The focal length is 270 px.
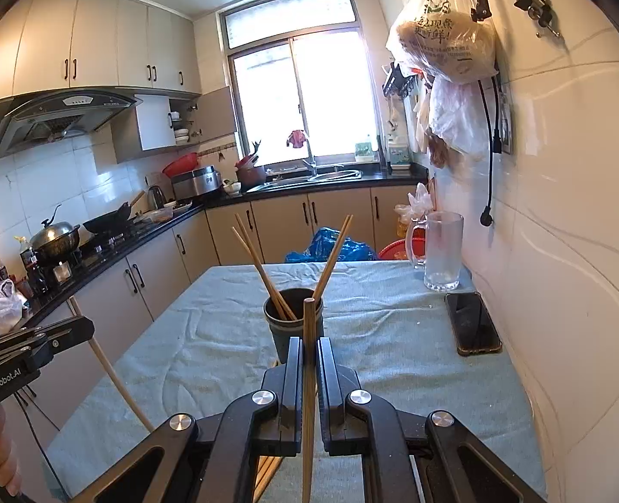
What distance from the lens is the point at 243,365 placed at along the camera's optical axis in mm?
386

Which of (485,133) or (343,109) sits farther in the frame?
(343,109)

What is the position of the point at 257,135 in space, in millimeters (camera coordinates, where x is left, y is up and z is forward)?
(432, 1000, 2089)

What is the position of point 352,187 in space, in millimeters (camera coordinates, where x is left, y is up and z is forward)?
(-245, 371, 1480)

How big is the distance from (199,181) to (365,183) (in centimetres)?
107.4

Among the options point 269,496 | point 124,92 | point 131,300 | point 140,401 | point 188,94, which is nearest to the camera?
point 269,496

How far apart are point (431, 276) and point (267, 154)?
76.33 inches

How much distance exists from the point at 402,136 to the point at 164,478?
1943mm

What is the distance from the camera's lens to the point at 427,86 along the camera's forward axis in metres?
0.70

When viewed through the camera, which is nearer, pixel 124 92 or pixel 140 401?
pixel 140 401

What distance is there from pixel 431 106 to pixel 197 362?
32.31 inches

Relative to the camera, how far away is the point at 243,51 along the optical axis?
178.1 centimetres

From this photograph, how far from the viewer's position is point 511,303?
502 mm

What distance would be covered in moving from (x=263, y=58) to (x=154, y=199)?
1480 mm

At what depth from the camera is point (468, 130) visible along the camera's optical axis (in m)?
0.56

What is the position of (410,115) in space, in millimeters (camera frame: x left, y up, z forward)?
(-630, 869, 1430)

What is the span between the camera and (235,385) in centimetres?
34.7

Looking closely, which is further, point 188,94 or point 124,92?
point 188,94

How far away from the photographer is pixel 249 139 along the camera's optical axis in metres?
2.11

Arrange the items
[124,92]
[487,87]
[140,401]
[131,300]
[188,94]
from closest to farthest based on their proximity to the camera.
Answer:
[140,401]
[487,87]
[131,300]
[124,92]
[188,94]

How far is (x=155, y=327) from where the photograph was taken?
0.51 m

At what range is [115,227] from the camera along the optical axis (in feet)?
3.87

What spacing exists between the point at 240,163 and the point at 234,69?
0.95 m
